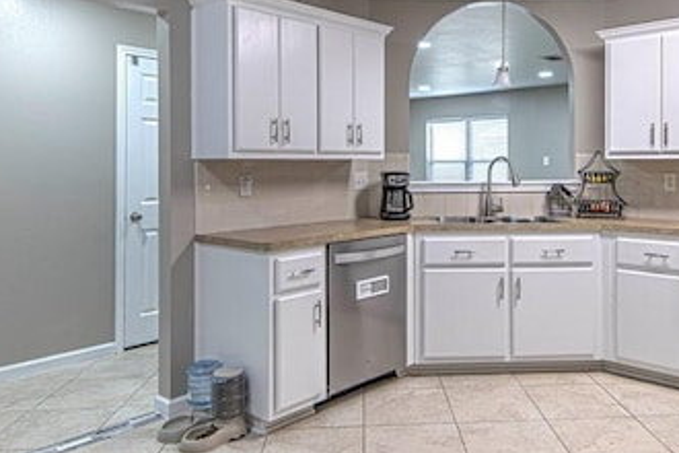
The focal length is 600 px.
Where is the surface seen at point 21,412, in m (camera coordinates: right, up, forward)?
(-1.58, -0.91, 3.37)

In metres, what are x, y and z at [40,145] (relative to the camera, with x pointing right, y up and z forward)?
(-1.80, 0.52, 3.85)

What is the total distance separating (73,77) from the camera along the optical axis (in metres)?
3.92

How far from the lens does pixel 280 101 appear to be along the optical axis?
3187mm

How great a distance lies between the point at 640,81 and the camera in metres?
3.42

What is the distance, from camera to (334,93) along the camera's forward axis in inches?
136

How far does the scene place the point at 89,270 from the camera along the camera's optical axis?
4151mm

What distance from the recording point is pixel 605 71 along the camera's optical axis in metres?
3.61

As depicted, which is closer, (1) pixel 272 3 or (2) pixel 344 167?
(1) pixel 272 3

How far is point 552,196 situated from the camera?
3.96 m

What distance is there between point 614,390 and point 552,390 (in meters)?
0.34

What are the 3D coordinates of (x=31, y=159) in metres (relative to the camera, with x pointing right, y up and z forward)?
(-1.83, 0.43, 3.83)

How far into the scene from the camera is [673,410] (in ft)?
9.84

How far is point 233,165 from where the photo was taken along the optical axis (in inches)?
133

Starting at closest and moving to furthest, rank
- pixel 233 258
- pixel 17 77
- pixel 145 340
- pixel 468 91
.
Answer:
pixel 233 258
pixel 17 77
pixel 145 340
pixel 468 91

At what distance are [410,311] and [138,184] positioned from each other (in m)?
2.09

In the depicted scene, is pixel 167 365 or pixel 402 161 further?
pixel 402 161

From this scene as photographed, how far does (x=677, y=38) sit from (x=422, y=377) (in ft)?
8.32

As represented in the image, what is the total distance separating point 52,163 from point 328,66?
1.85m

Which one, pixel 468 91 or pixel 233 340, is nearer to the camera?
pixel 233 340

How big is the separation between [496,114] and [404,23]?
7.02 meters

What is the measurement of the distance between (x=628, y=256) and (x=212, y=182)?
2396 millimetres

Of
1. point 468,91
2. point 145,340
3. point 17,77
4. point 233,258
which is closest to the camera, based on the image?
point 233,258
